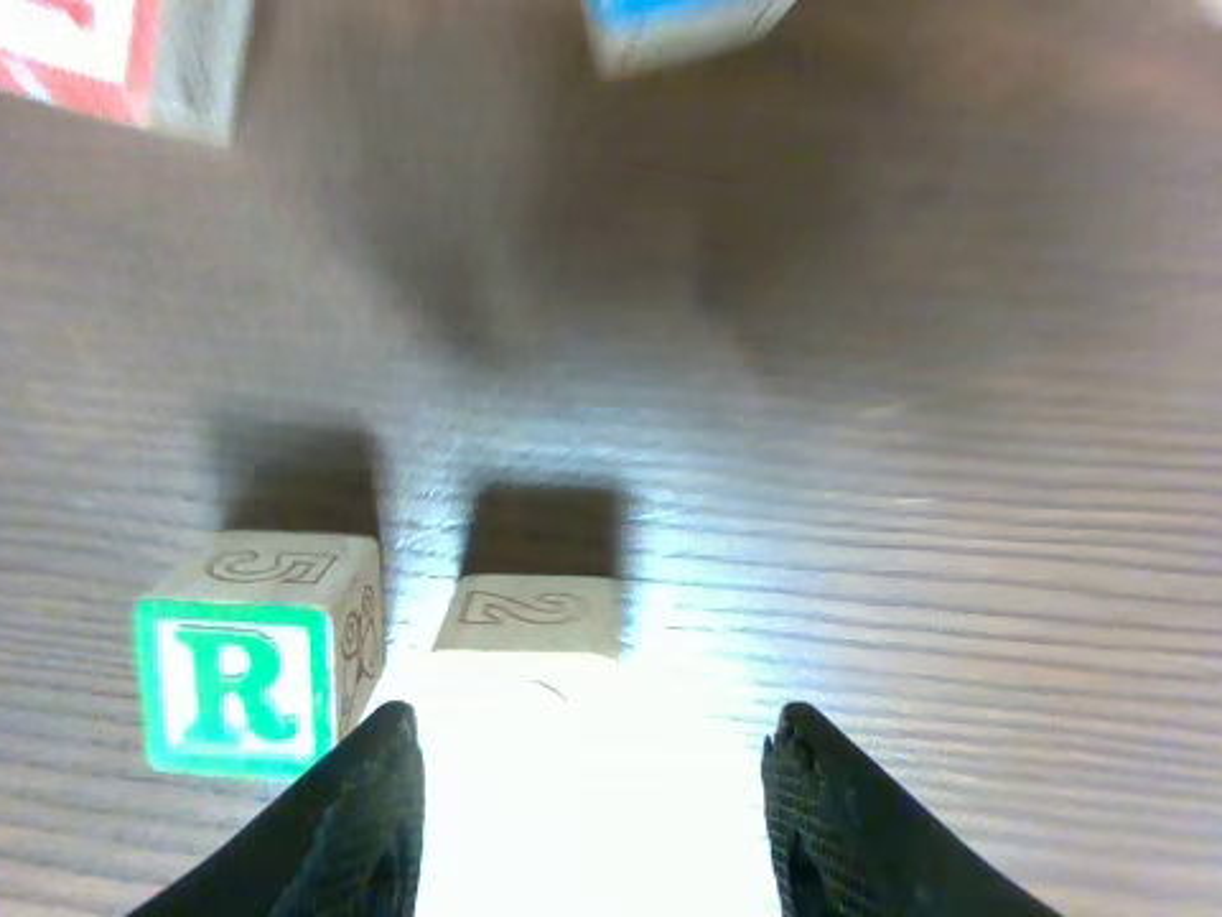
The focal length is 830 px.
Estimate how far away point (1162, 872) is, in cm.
16.6
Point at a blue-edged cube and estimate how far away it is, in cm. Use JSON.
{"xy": [260, 620], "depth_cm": 12.0}
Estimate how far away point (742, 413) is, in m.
0.142
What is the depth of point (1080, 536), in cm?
14.7
